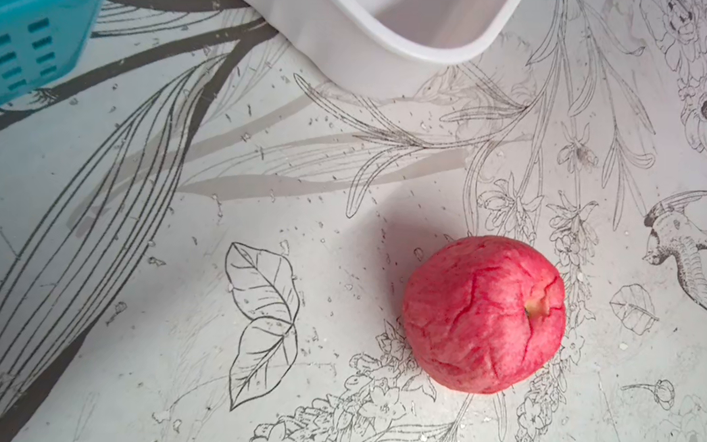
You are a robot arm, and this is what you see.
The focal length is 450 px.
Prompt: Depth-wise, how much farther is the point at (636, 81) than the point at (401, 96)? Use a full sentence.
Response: The distance from the camera to the point at (636, 81) exceeds that to the point at (401, 96) by 8.1 centimetres.

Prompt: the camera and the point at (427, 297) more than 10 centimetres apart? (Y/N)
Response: Y.

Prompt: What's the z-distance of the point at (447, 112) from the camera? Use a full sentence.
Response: The estimated depth of the point at (447, 112) from the camera is 26.7 centimetres.

